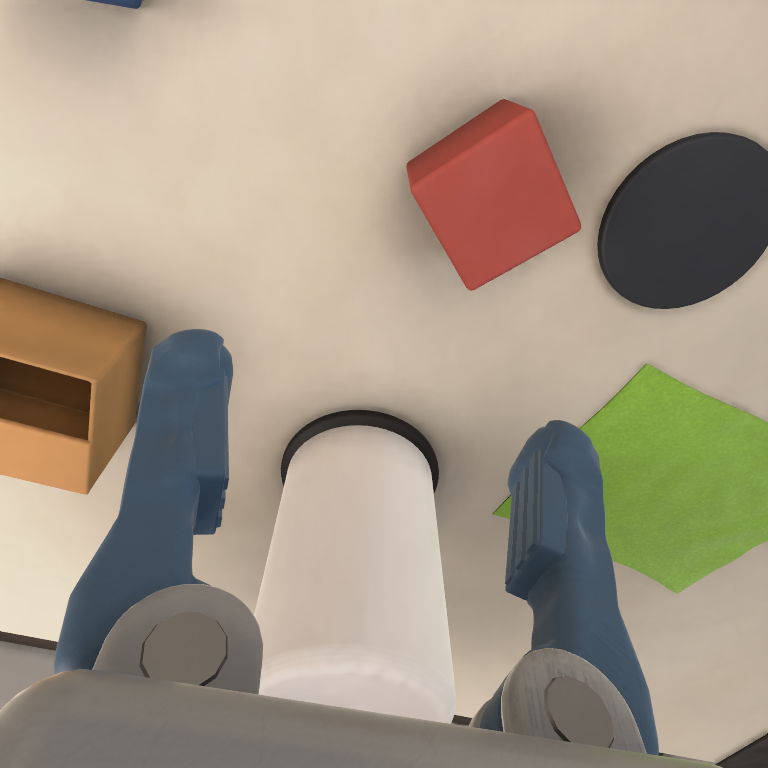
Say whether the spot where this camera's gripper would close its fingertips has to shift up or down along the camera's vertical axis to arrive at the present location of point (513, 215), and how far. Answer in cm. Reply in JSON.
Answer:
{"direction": "up", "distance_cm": 8.4}

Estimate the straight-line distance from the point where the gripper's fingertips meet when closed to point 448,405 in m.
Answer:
0.246

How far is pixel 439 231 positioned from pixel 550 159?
56 millimetres

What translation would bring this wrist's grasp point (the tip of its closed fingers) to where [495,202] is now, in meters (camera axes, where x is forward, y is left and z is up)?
(0.107, -0.051, 0.089)

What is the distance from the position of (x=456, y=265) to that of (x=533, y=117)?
0.069m

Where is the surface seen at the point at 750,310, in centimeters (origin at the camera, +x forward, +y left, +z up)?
(32.4, -23.3, 4.7)

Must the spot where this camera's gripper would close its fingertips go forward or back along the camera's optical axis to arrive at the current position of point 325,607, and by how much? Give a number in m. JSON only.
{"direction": "forward", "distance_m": 0.119}

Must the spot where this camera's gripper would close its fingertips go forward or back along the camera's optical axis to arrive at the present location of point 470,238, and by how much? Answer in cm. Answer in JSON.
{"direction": "forward", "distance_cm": 11.6}

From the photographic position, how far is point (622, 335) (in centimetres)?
33.4

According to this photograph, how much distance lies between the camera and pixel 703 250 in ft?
0.973

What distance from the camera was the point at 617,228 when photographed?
0.290m

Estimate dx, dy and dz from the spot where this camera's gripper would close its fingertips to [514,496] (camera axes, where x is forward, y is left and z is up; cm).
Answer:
(-0.4, -3.1, -1.9)

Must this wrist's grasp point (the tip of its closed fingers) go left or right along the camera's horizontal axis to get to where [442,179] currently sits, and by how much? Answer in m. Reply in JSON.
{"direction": "right", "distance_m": 0.026}

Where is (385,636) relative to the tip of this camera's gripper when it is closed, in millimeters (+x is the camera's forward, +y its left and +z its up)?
(110, -1, -108)

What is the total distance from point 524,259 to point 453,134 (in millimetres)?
76

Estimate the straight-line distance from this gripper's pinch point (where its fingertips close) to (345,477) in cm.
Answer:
20.0

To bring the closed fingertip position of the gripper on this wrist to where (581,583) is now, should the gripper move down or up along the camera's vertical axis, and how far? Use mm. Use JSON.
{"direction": "down", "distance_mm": 27}

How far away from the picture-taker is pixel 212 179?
281 mm

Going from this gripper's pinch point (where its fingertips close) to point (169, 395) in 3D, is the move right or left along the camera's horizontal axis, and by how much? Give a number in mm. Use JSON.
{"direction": "left", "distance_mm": 39}

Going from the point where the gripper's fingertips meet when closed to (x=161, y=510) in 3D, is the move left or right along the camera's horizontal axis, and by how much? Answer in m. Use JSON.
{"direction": "left", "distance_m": 0.032}
